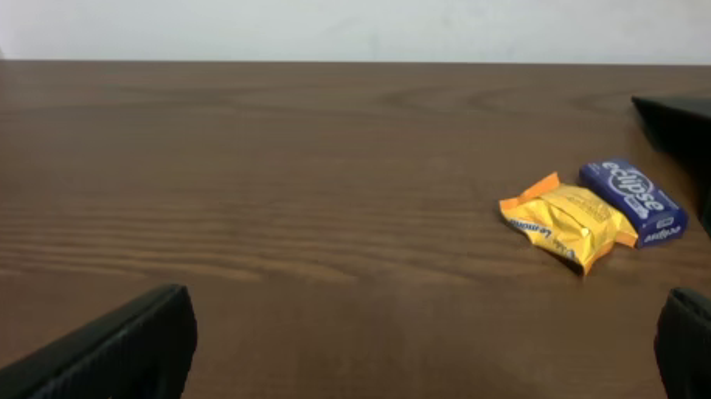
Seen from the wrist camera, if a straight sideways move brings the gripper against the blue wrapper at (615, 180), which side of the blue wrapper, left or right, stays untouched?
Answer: right
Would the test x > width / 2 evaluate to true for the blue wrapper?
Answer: yes
